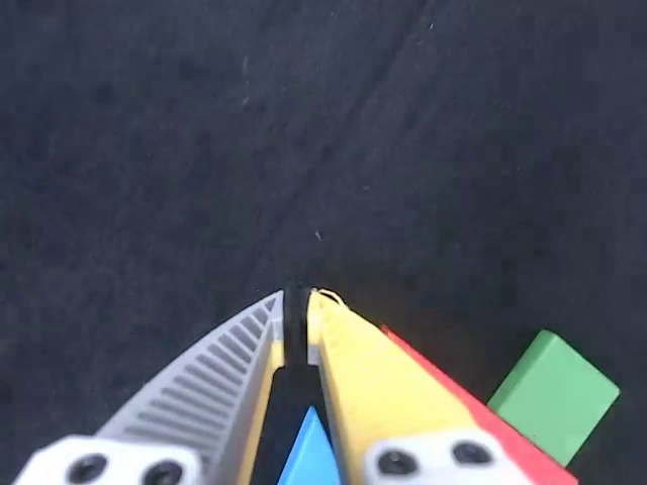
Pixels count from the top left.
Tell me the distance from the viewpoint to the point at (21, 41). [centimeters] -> Approximately 13.2 centimeters.
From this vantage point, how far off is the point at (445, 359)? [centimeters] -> Around 15.9 centimeters.
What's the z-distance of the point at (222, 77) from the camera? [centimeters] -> Maybe 14.2 centimeters.
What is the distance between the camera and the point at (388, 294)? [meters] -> Roughly 0.154 meters from the viewpoint.
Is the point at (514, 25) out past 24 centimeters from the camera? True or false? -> False
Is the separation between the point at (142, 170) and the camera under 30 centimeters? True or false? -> True
